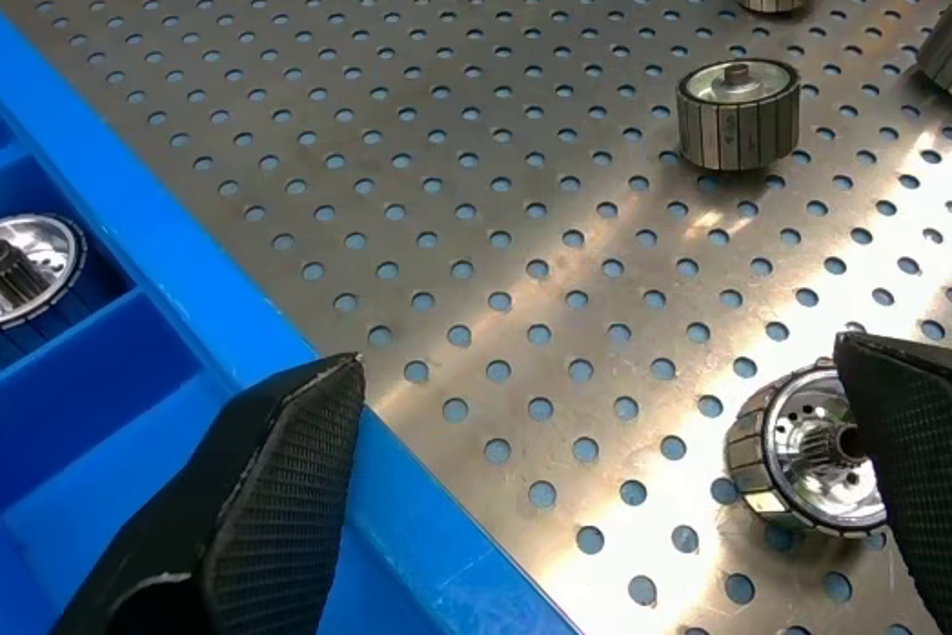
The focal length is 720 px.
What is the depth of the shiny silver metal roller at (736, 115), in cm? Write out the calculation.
Real span: about 3.8 cm
Edge pixels: (678, 115), (798, 115)
Span in pixels = 798 - 678 = 120 px
Depth = focal length * real span / span in pixels = 720 * 3.8 / 120 = 22.8 cm
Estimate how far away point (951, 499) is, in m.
0.076
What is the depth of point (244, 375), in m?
0.107
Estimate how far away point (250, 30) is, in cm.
28.5
